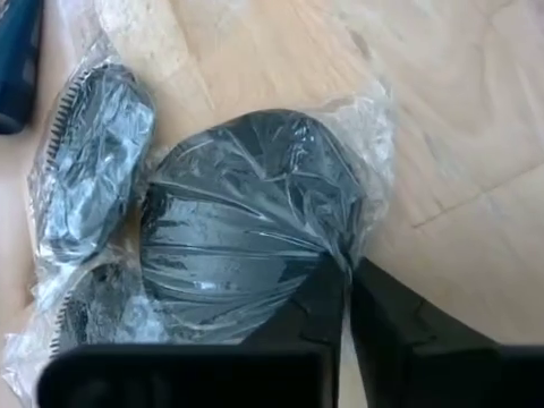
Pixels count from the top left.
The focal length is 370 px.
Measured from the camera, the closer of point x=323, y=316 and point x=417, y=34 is point x=323, y=316.
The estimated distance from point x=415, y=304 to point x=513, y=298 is 0.04 metres.
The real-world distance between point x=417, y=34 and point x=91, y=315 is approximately 0.16 metres.
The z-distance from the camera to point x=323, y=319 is 0.06 metres.
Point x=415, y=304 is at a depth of 0.07 metres.
